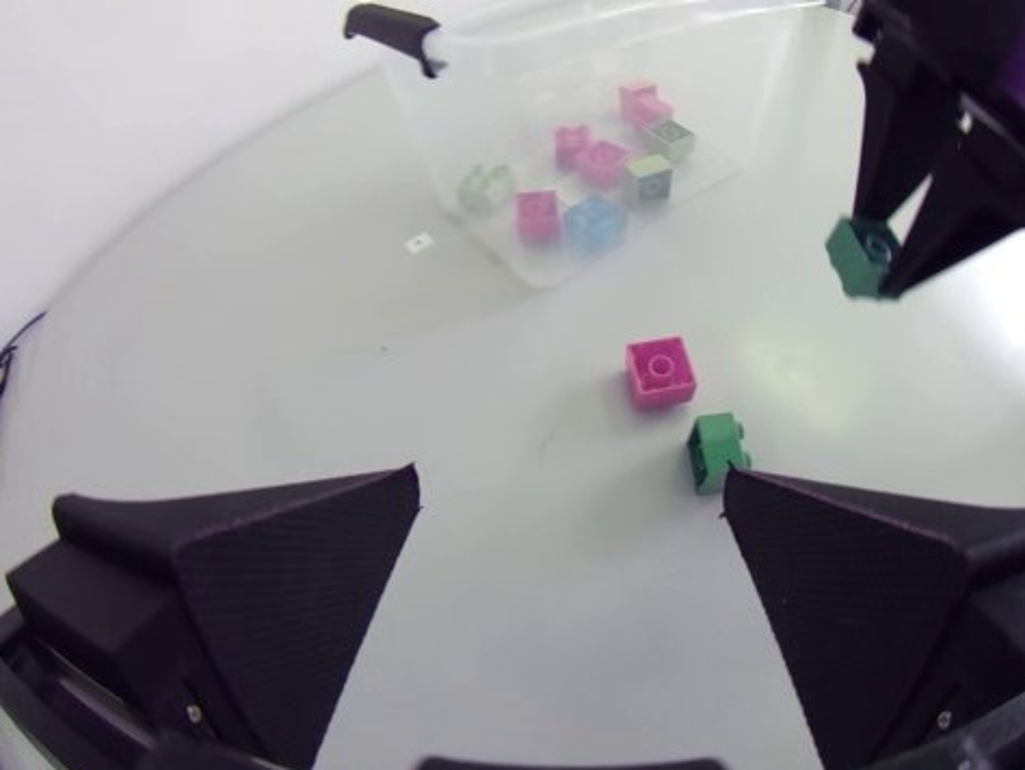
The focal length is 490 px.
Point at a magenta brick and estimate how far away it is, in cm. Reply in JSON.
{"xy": [656, 357], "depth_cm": 26.1}
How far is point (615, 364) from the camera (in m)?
0.285
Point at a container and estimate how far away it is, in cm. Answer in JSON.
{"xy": [582, 115], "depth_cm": 21.7}
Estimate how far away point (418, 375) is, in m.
0.287
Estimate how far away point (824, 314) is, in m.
0.298
